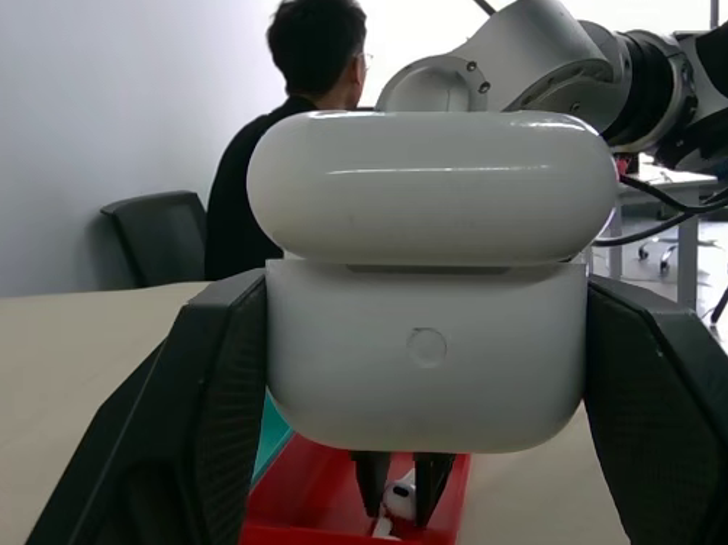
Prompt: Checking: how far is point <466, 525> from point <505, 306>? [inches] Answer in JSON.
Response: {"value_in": 7.7}

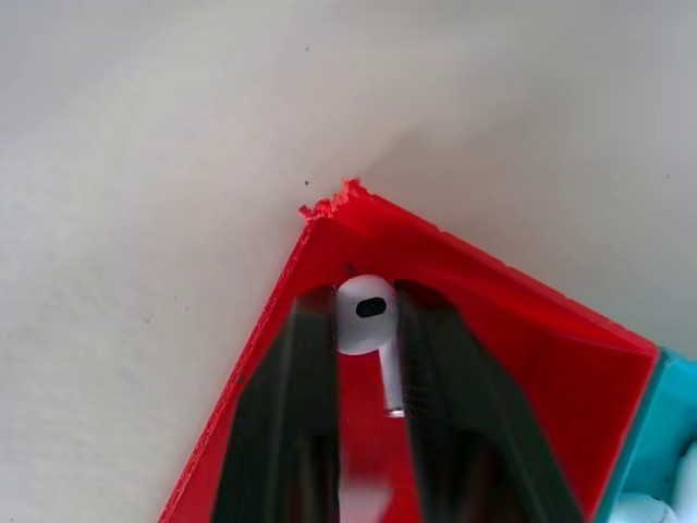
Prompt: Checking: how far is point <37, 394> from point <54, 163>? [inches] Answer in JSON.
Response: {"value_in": 2.2}

